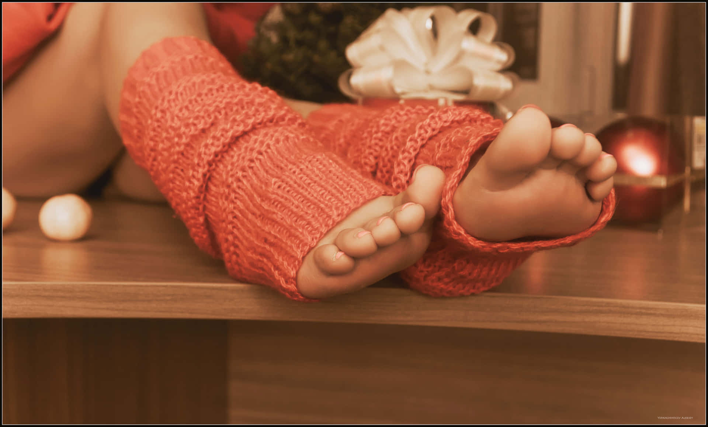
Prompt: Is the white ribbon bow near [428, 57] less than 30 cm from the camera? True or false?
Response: False

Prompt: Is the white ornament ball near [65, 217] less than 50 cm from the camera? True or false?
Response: False

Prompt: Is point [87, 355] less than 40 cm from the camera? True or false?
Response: False

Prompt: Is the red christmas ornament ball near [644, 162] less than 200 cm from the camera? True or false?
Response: True

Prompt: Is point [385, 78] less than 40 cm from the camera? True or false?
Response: False

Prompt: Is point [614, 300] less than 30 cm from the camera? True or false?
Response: False

